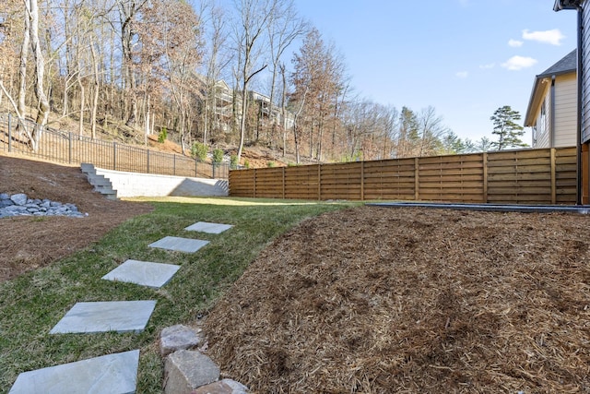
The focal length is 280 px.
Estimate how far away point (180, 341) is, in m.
1.73
